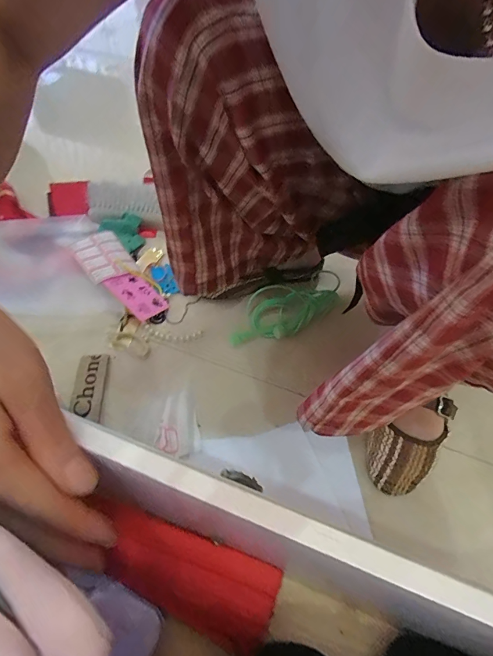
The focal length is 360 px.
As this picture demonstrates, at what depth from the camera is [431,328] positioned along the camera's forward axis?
20.0cm

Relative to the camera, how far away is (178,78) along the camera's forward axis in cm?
26.7

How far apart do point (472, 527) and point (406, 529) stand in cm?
8.1

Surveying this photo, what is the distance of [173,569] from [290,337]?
0.38 metres

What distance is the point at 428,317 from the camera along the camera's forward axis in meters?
0.20

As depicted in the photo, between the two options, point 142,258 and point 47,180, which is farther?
point 47,180

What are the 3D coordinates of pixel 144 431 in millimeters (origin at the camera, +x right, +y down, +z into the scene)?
(-135, 136, 474)

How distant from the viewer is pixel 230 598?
0.22m

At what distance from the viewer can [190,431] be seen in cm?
48.1

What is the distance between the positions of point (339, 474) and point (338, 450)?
2.9cm

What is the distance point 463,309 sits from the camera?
0.577 ft

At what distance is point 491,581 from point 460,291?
1.311ft

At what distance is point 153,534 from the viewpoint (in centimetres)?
24.1

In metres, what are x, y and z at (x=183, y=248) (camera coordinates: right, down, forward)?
(-0.078, -0.098, 0.443)

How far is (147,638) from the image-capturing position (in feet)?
0.67

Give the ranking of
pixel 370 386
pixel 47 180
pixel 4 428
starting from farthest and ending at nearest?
pixel 47 180, pixel 370 386, pixel 4 428

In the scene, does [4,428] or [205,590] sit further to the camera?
[205,590]

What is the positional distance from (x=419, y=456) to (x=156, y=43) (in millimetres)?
493

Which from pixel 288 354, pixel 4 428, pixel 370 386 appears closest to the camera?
pixel 4 428

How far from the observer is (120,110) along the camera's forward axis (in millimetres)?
854

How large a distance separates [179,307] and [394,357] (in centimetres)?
43.7

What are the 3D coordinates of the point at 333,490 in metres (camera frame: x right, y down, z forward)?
(0.110, 0.206, 0.452)

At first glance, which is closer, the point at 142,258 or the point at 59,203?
the point at 142,258
